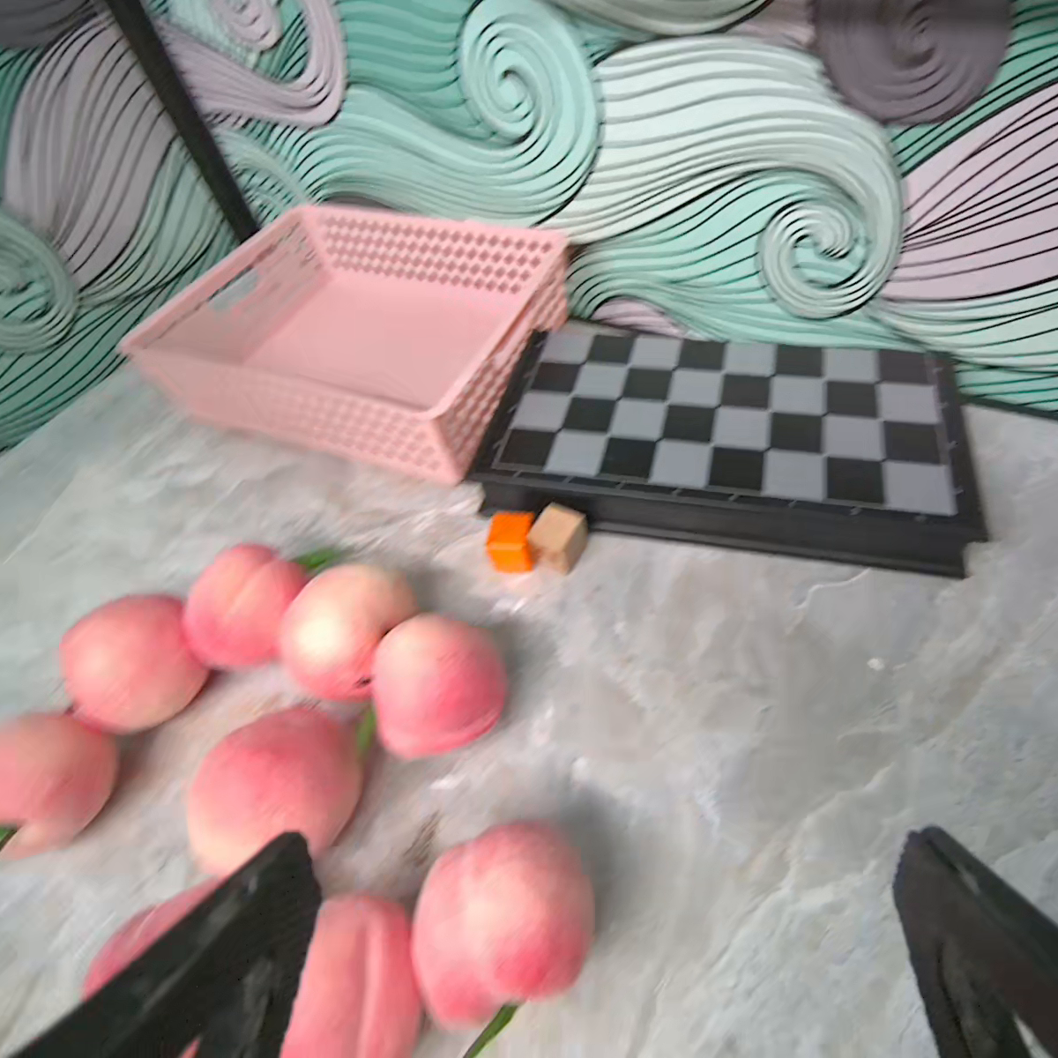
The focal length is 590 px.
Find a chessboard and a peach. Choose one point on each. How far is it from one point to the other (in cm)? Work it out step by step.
Chessboard: at (789, 450), depth ≈ 42.9 cm
Peach: at (137, 674), depth ≈ 35.5 cm
Difference in the image plane ≈ 43.6 cm
Depth difference = 42.9 - 35.5 = 7.4 cm
Straight-line distance = sqrt(difference in the image plane^2 + depth difference^2) = sqrt(43.6^2 + 7.4^2) = 44.2 cm
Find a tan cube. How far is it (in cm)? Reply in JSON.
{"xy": [560, 526], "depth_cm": 42.1}
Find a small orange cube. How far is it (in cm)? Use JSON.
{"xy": [507, 534], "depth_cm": 42.2}
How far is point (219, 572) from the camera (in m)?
0.374
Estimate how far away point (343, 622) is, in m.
0.348
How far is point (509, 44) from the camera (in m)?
0.502
